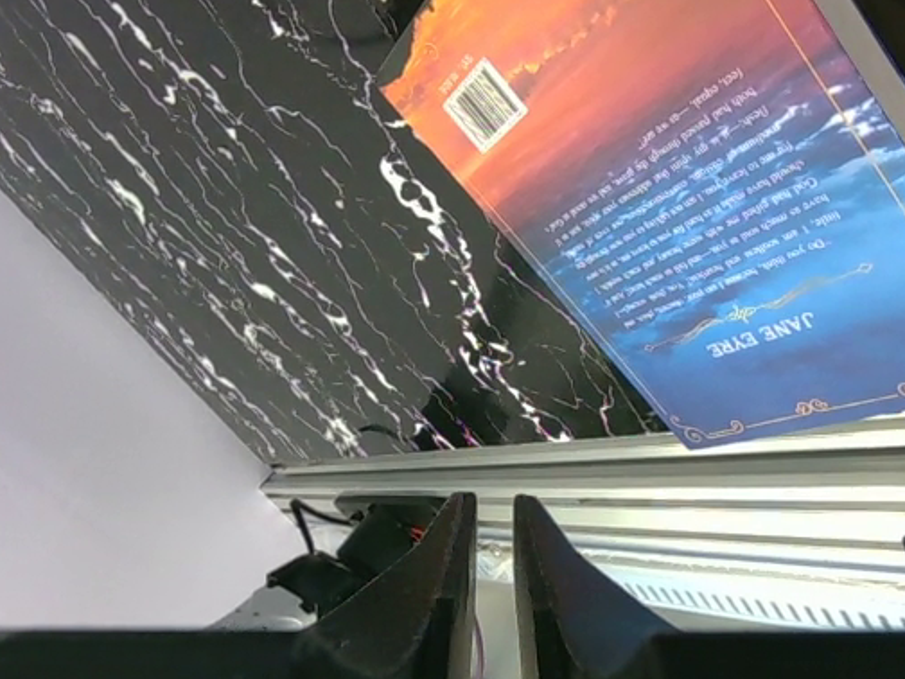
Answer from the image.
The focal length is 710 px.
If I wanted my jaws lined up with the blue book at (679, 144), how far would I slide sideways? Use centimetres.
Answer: Approximately 5.9 cm right.
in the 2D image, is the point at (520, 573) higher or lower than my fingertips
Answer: In the 2D image, the point at (520, 573) appears lower than the fingertips.
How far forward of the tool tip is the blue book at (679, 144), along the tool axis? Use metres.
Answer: 0.126 m or so.
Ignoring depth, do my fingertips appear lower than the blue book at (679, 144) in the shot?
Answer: Yes.
